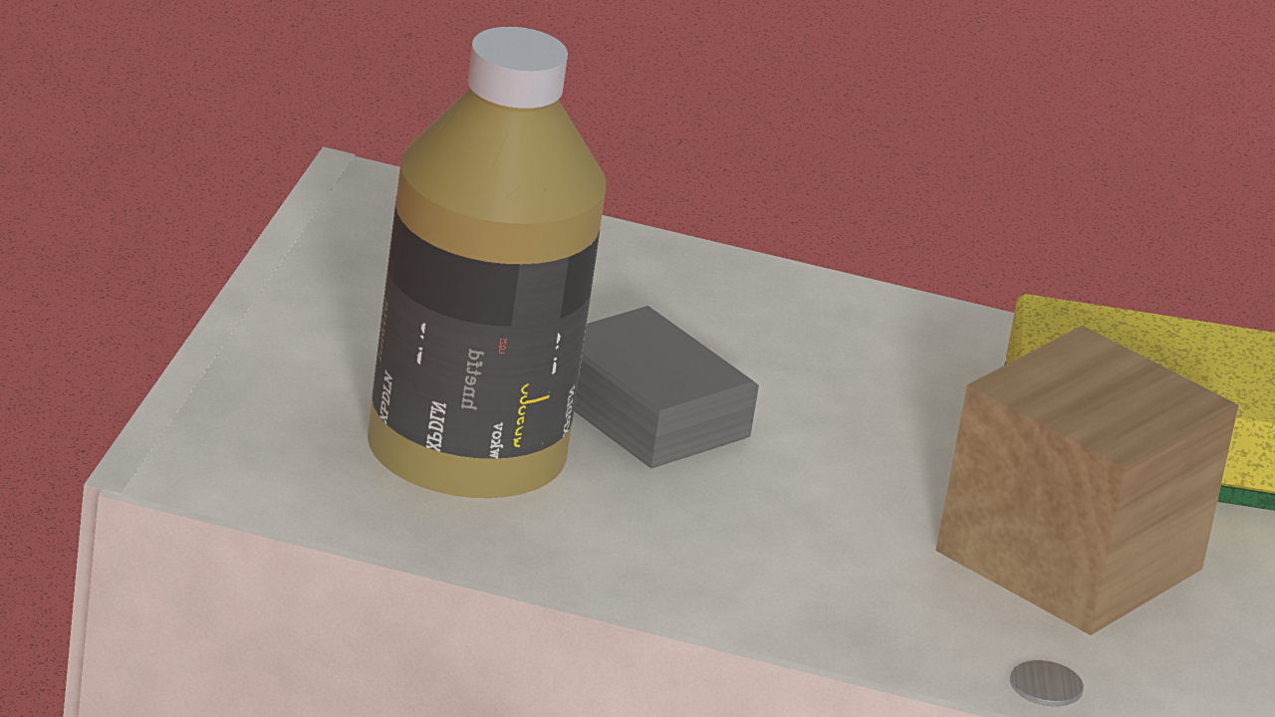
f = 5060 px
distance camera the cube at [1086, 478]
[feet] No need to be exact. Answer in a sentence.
Looking through the camera, the cube at [1086, 478] is about 5 feet away.

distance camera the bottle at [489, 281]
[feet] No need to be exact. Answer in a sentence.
Looking through the camera, the bottle at [489, 281] is about 5 feet away.

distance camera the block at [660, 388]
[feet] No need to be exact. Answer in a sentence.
Looking through the camera, the block at [660, 388] is about 5 feet away.

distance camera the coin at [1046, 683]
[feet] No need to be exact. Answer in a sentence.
Looking through the camera, the coin at [1046, 683] is about 5 feet away.

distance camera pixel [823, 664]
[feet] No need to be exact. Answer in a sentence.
Looking through the camera, pixel [823, 664] is about 5 feet away.

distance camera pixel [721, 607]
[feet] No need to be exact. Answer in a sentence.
Looking through the camera, pixel [721, 607] is about 5 feet away.

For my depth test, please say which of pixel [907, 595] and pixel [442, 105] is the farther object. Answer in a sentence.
Seen from the camera, of pixel [907, 595] and pixel [442, 105] the further one is pixel [442, 105].

